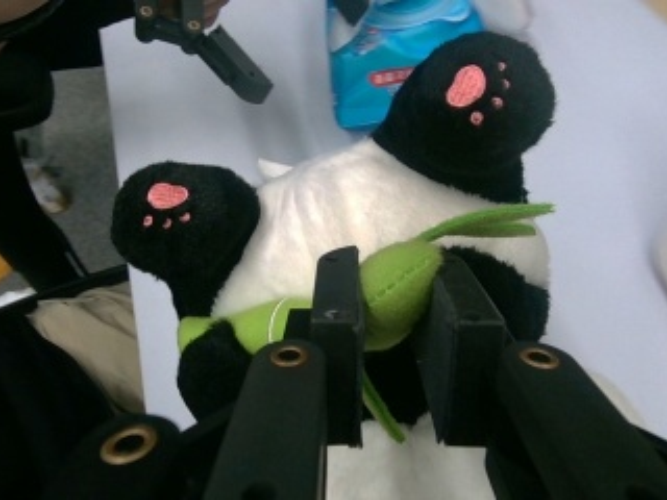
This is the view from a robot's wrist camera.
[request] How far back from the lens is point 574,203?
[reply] 31.9 centimeters
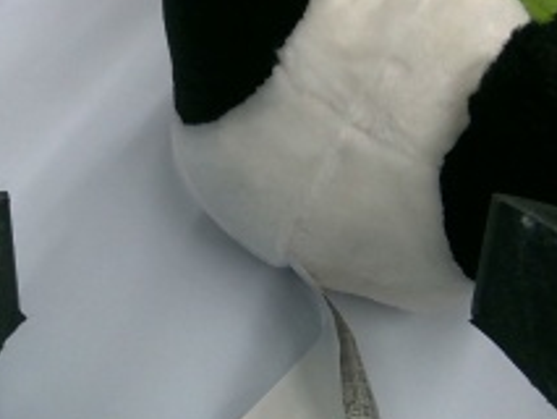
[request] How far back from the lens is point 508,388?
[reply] 21.6 centimeters
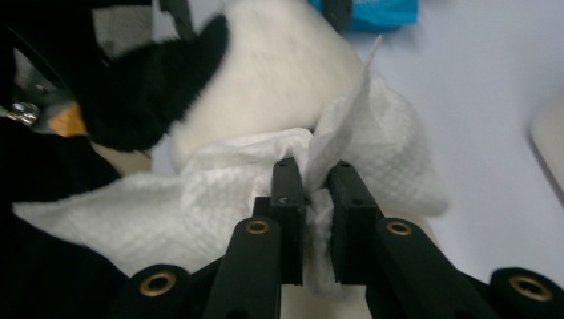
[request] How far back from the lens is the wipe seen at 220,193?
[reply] 9.8 centimeters
